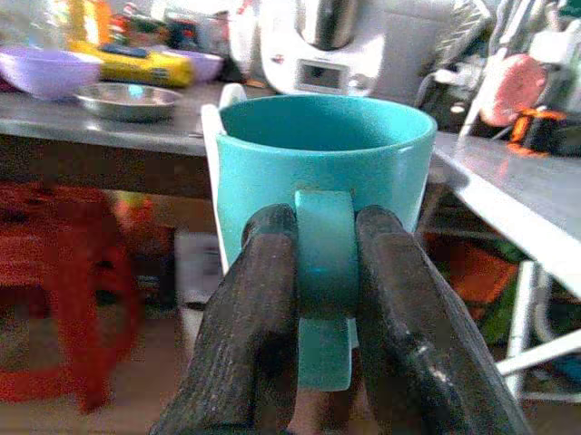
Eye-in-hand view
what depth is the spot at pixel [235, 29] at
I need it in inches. 39.1 inches
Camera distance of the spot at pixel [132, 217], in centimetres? 109.5 centimetres
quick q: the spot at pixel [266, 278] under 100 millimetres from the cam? yes
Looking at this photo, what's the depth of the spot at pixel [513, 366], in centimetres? 65.7 centimetres
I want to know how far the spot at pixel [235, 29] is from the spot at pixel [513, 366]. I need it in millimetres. 1002 millimetres
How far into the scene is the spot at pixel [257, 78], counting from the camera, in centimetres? 105.0 centimetres
